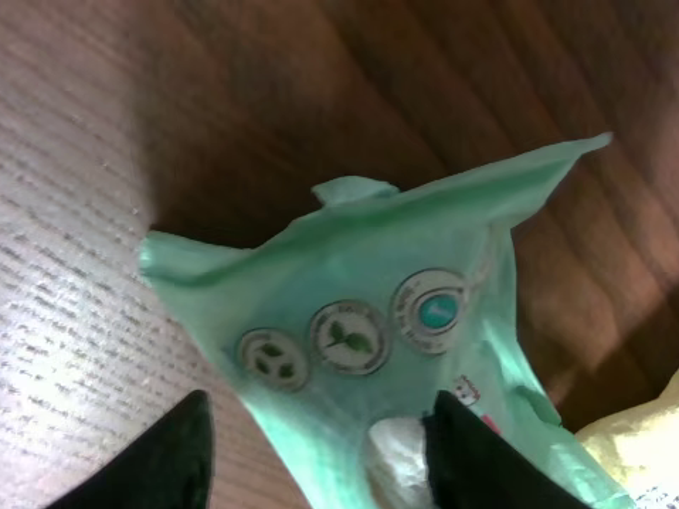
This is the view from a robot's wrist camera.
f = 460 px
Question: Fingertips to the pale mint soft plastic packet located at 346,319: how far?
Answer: The pale mint soft plastic packet located at 346,319 is 2.7 centimeters away.

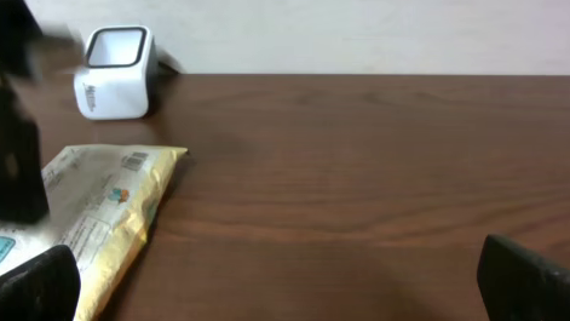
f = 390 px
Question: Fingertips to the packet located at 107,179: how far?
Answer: The packet located at 107,179 is 26.8 centimeters away.

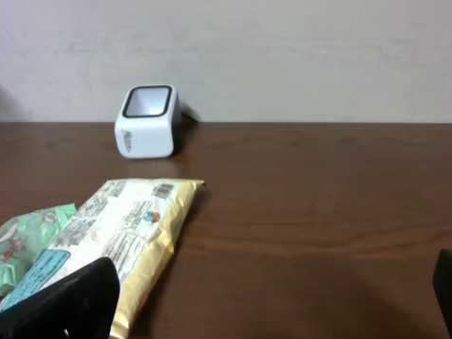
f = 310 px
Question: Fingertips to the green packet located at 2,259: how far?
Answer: The green packet located at 2,259 is 30.0 centimeters away.

